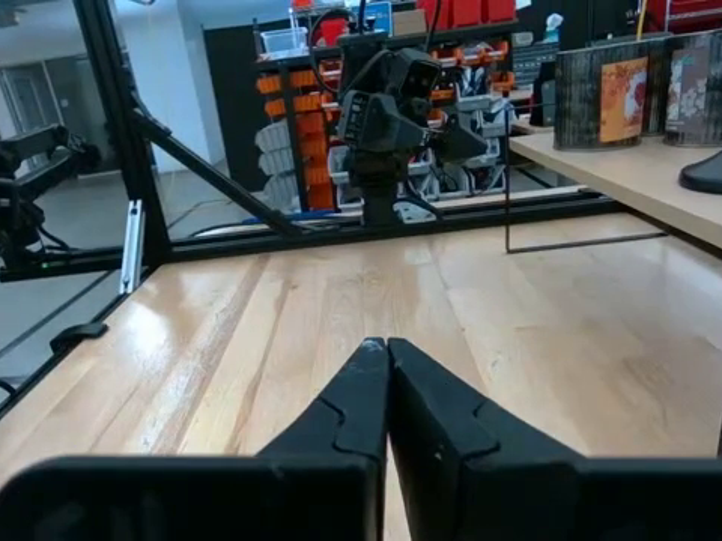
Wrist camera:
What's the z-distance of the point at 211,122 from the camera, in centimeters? 475.4 centimeters
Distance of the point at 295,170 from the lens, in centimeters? 291.4 centimeters
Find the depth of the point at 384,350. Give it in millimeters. 95 millimeters
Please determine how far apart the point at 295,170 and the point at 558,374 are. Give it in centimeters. 267.4 centimeters
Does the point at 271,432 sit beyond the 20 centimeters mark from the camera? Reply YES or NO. YES
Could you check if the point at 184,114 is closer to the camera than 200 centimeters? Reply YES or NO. NO
